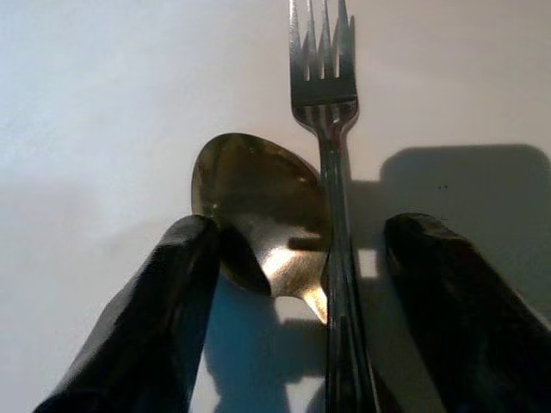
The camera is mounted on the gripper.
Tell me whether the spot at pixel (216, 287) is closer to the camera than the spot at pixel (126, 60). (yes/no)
yes
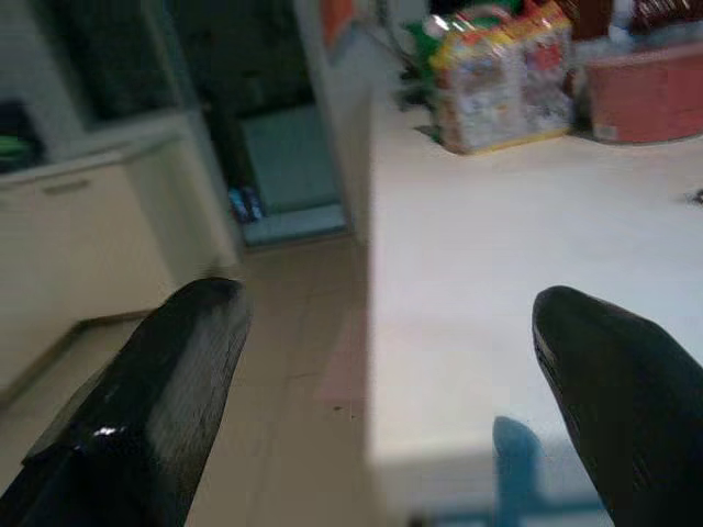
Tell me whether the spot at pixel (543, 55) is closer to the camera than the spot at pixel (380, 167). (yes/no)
yes
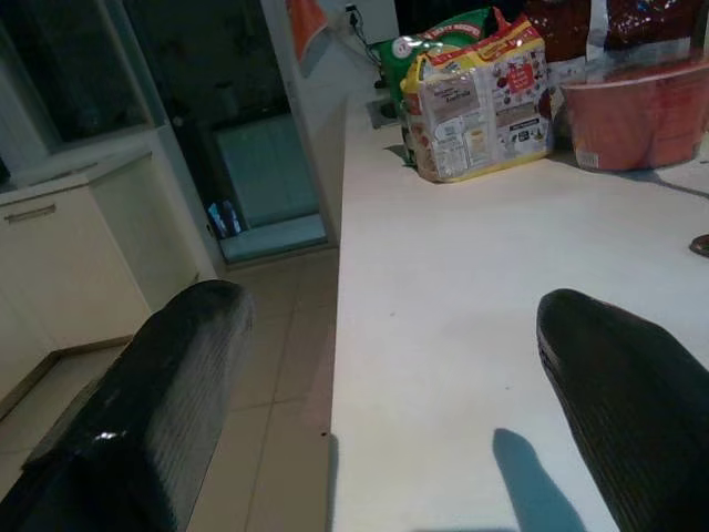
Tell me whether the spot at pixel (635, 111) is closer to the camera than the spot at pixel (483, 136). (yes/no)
yes
